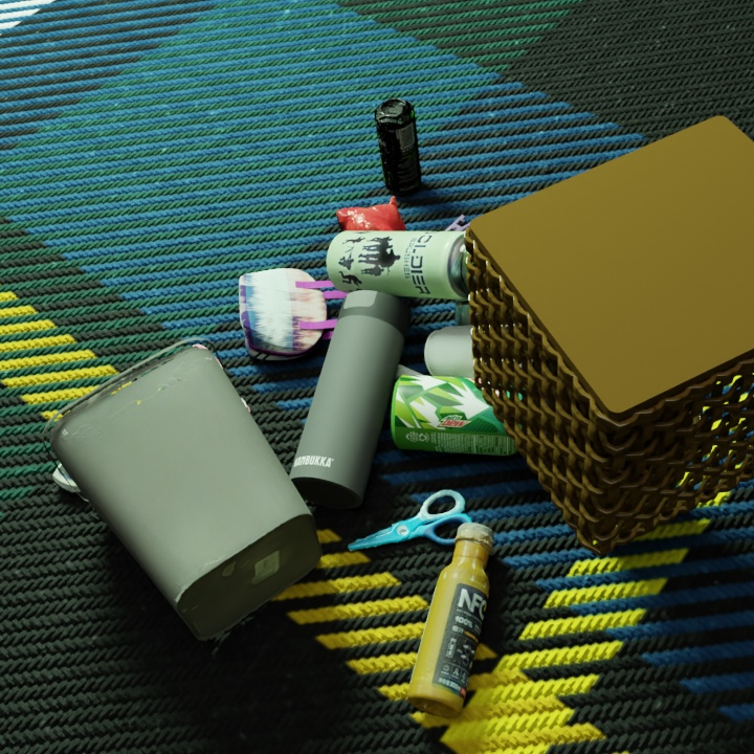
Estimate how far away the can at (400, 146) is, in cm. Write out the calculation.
Edges: (393, 98), (403, 195)
Real span across the line of sight: about 13.0 cm
Apparent span = sqrt((403 - 393)^2 + (195 - 98)^2) = 98 px
Focal length: about 960 px
Distance = focal length * real span / apparent span = 960 * 13.0 / 98 = 127.3 cm
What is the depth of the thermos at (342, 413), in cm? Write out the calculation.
Edges: (379, 292), (320, 505)
Real span across the line of sight: about 24.7 cm
Apparent span = sqrt((379 - 320)^2 + (505 - 292)^2) = 221 px
Distance = focal length * real span / apparent span = 960 * 24.7 / 221 = 107.3 cm
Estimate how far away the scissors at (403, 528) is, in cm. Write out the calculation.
Edges: (351, 551), (452, 490)
Real span across the line of sight: about 12.5 cm
Apparent span = sqrt((452 - 351)^2 + (551 - 490)^2) = 118 px
Distance = focal length * real span / apparent span = 960 * 12.5 / 118 = 101.7 cm
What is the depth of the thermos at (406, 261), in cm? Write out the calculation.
Edges: (326, 265), (465, 265)
Real span across the line of sight: about 15.8 cm
Apparent span = 465 - 326 = 139 px
Distance = focal length * real span / apparent span = 960 * 15.8 / 139 = 109.1 cm
